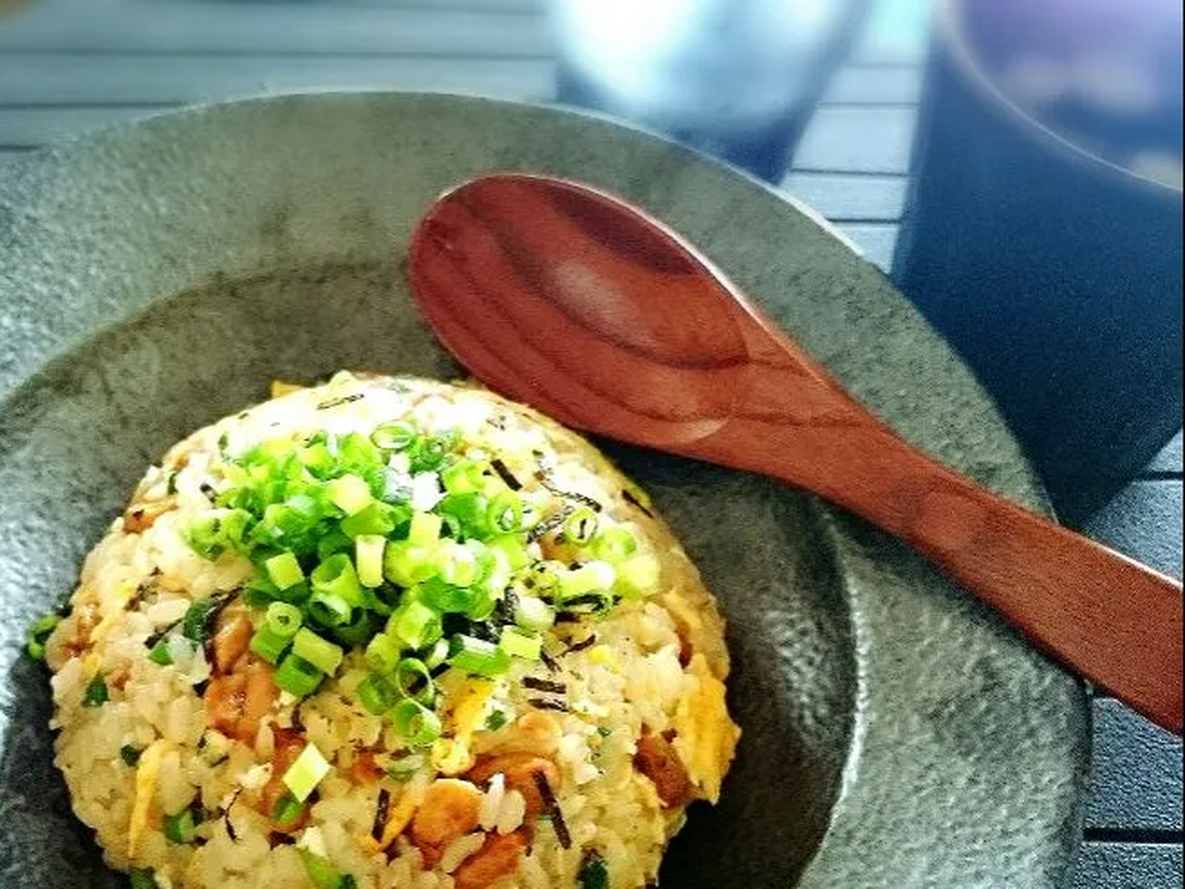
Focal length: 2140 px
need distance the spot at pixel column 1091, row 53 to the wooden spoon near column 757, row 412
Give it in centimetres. 8.0
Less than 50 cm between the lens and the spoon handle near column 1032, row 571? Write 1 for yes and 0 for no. 1
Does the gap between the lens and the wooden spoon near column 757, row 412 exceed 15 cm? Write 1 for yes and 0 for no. 1
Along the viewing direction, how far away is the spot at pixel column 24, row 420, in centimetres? 38.6
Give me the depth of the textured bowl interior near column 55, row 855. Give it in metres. 0.360
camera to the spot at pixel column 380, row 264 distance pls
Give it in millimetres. 405
